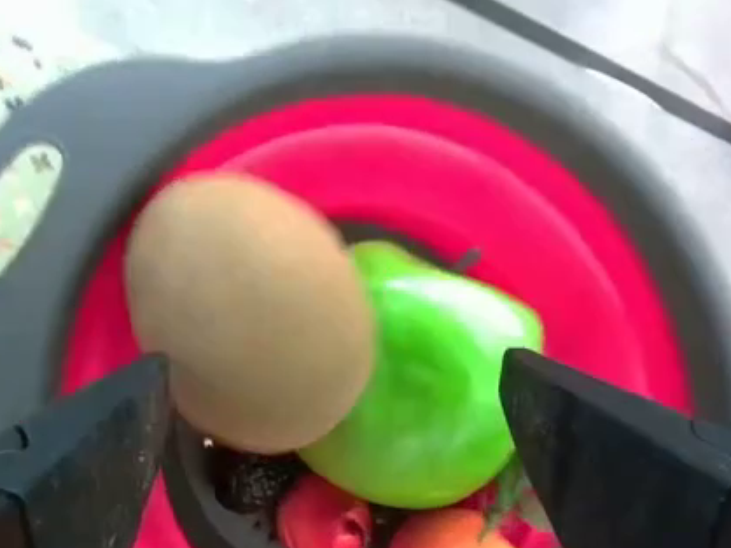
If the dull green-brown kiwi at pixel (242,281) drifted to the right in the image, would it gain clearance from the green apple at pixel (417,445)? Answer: no
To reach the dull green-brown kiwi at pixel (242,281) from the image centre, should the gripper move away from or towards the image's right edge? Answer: away from
